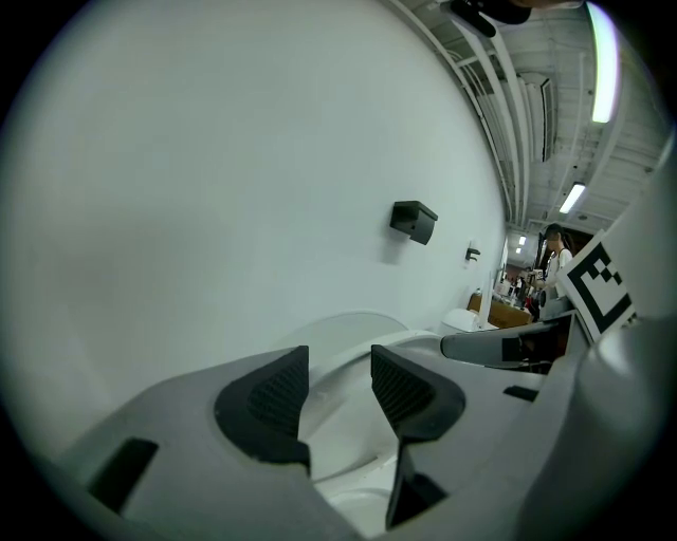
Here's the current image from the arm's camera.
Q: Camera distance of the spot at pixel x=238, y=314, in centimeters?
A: 36.2 cm.
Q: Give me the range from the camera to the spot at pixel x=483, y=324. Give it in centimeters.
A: 118.4 cm.
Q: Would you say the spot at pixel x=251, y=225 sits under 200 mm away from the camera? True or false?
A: False.
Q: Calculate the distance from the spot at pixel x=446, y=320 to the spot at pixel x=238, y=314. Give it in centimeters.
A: 98.4 cm.
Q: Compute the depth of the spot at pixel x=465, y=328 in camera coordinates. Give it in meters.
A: 0.694 m.
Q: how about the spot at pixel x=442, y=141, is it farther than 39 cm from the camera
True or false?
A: True.
